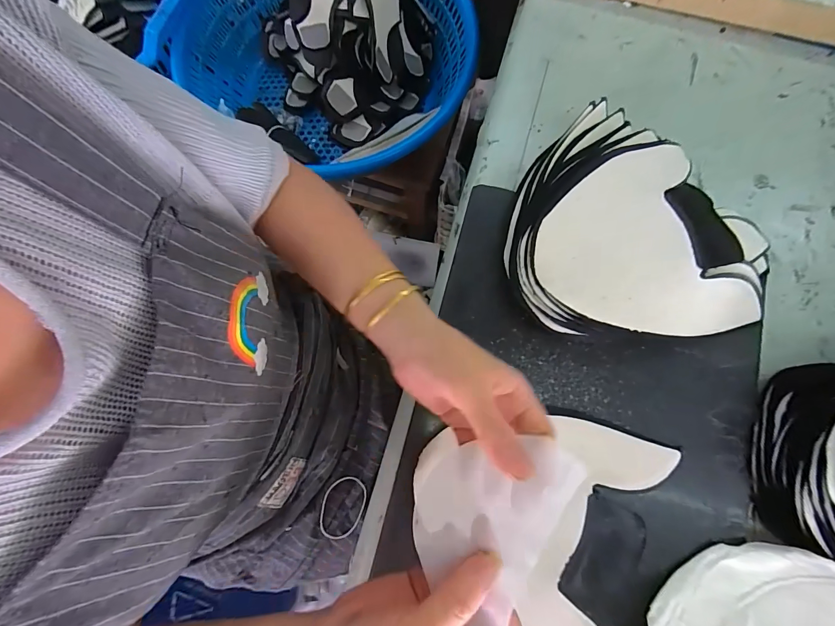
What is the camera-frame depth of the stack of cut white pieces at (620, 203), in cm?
34.2
